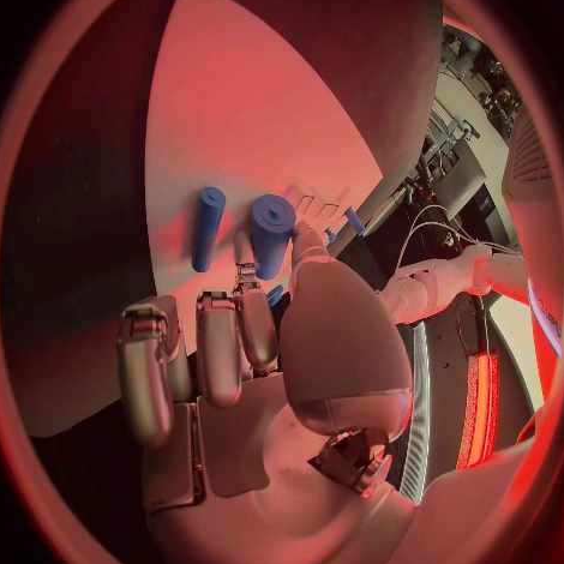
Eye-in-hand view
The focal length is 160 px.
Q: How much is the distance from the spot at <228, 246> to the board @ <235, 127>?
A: Looks like 0.083 m.
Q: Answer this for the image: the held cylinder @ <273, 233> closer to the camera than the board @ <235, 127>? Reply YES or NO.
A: NO
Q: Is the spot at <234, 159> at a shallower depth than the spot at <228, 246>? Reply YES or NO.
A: YES
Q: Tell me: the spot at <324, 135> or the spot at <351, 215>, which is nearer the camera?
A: The spot at <324, 135>.
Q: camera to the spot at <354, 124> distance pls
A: Roughly 0.112 m.
